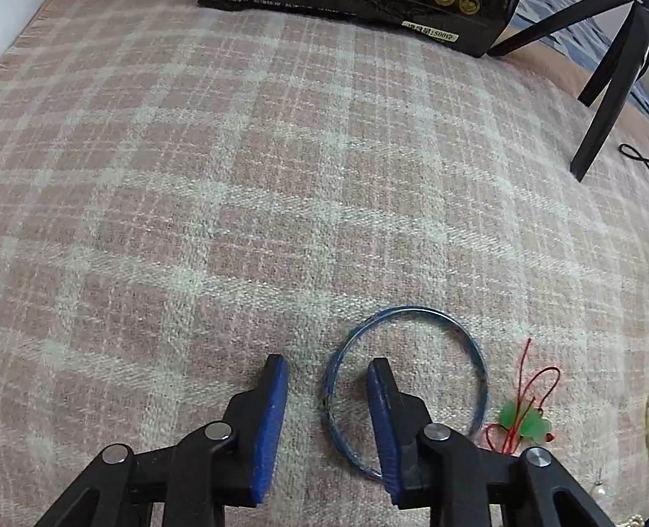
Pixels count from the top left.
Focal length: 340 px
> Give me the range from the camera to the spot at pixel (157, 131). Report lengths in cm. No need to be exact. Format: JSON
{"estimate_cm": 14}
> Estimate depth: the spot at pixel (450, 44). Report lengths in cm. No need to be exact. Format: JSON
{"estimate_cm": 21}
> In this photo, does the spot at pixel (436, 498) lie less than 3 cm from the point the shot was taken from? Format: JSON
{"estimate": false}
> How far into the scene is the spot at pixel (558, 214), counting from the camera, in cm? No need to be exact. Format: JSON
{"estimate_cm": 17}
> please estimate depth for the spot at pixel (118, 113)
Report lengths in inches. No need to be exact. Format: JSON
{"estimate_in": 6}
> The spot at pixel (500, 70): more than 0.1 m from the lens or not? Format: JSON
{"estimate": true}
